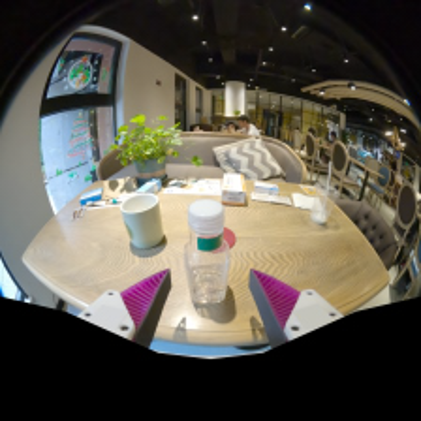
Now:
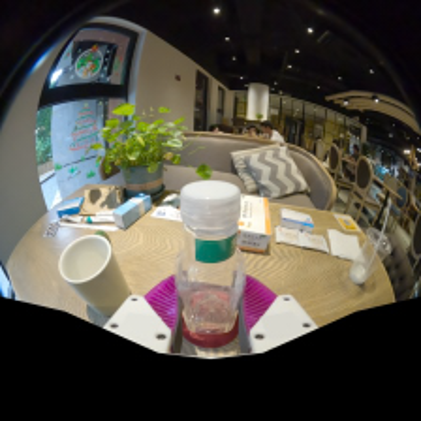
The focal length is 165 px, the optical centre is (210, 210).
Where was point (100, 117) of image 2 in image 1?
[91, 125]
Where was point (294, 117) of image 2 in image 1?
[271, 110]
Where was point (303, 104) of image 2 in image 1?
[280, 97]
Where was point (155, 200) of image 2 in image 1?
[163, 183]
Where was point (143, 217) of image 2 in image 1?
[157, 194]
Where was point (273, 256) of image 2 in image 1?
[250, 207]
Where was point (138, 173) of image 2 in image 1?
[149, 164]
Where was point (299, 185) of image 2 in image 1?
[275, 170]
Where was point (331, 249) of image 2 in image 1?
[294, 203]
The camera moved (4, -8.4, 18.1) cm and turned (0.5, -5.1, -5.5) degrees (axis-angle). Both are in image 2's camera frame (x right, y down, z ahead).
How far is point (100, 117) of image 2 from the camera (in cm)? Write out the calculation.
Same point in image 1: (91, 125)
Lens distortion: too large to triangulate
Depth ≈ 112.6 cm
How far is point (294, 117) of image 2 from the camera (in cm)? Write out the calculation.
Same point in image 1: (271, 110)
Lens distortion: too large to triangulate
Depth ≈ 472.2 cm
